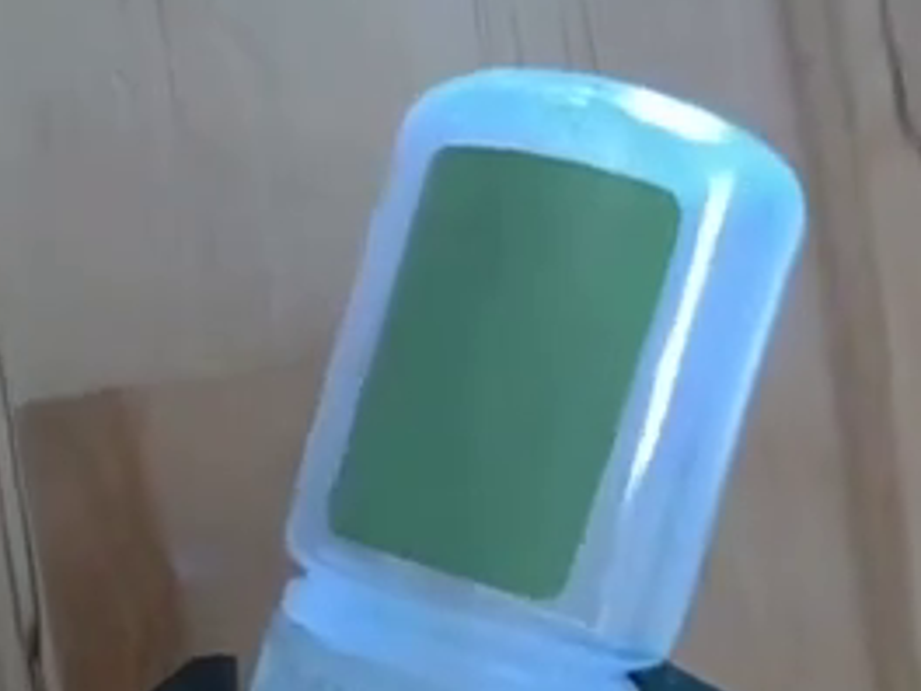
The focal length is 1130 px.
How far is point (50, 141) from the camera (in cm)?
10.8
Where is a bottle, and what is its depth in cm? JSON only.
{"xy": [591, 211], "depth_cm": 8.1}
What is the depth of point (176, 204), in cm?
10.9
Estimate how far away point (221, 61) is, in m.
0.108
